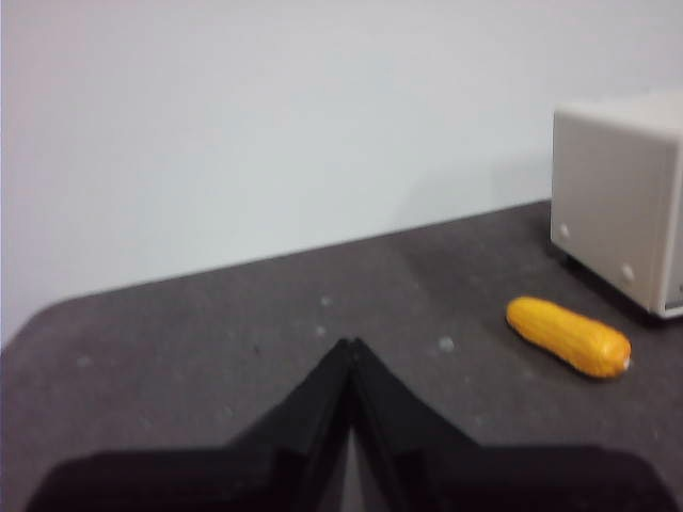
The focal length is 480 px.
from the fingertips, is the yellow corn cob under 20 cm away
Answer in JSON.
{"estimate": false}
